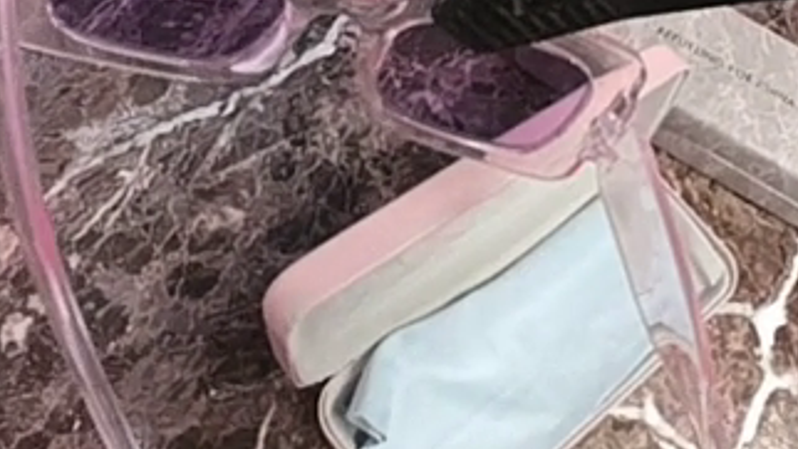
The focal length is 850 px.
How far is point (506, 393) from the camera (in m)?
0.289
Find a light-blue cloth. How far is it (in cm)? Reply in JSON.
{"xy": [469, 393], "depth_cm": 28.7}
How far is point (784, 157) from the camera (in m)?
0.336
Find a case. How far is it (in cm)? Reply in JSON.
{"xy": [447, 236], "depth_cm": 25.0}
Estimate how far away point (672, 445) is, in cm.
29.8
